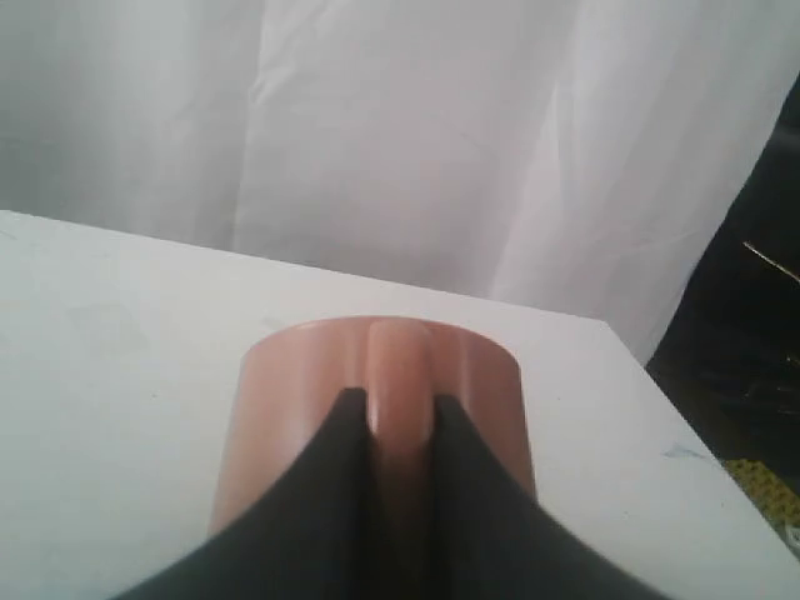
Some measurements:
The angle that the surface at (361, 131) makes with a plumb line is 3°.
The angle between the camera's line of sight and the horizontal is 26°.
